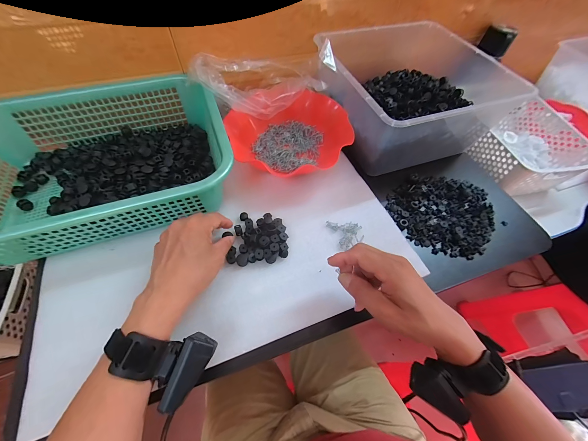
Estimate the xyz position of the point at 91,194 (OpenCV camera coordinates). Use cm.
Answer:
(-31.0, -4.0, 37.9)

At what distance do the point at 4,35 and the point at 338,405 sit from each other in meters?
0.77

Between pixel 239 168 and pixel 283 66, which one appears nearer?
pixel 239 168

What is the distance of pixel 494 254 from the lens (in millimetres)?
396

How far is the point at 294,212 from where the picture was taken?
1.387ft

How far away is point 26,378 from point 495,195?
0.75m

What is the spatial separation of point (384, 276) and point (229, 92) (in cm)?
39.4

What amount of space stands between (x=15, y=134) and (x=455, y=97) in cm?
82.4

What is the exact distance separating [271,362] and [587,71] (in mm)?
1144

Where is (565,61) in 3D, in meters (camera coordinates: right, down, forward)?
(0.789, -0.462, 0.718)

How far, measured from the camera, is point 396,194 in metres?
0.46

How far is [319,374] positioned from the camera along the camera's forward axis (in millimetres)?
468

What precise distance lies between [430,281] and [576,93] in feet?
2.87

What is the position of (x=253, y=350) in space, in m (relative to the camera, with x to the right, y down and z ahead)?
(-0.051, 0.163, 0.310)

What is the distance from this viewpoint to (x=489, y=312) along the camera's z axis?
3.247ft

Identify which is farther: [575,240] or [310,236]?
[575,240]

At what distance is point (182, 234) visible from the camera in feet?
0.94

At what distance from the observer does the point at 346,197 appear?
43.6 cm

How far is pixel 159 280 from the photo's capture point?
264 mm

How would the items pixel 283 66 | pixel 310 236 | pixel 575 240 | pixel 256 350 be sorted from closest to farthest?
1. pixel 256 350
2. pixel 310 236
3. pixel 283 66
4. pixel 575 240

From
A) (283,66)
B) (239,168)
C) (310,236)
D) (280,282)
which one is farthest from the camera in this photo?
(283,66)

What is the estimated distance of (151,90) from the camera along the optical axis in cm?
46.0

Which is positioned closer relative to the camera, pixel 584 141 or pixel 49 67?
pixel 49 67
